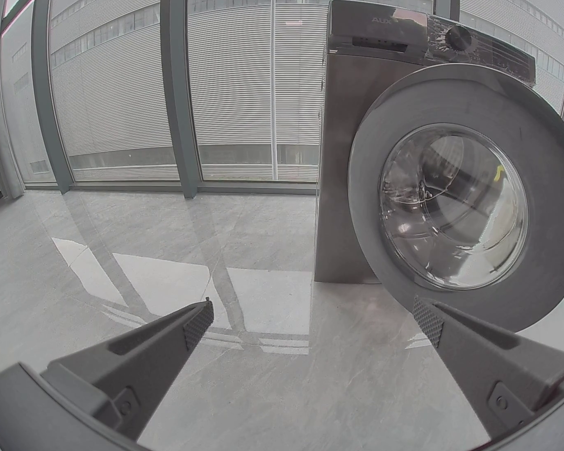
Q1. What is the distance between the camera and the point at (123, 216)? Report lengths in metres.
A1. Somewhere near 1.185 metres.

Q2. Find the depth of the point at (200, 21). Report lengths in metres.
A2. That's 0.835 metres.

Q3. How far away does the point at (372, 359) sit from the point where this was shot? Report lengths in metres.
A3. Looks like 0.534 metres.

Q4. Estimate the extra distance from the camera to the point at (122, 150) compared with the point at (195, 294). Report lengths in metres.
A4. Approximately 0.580 metres.

Q5. Length of the straight line joining the point at (200, 21) and the point at (372, 359)? Report lengths in metres.
A5. Somewhere around 1.697 metres.

Q6. Along the viewing direction, how far away is the point at (117, 206)? Report lengths in metres.
A6. About 1.281 metres.

Q7. Measure the point at (117, 206) to the point at (259, 211), straight line. Report lengths in metres.
A7. I'd say 1.010 metres.

Q8. I want to know how far the point at (195, 294) is from the point at (123, 216). Report lengths in metres.
A8. Around 0.843 metres, point to point.

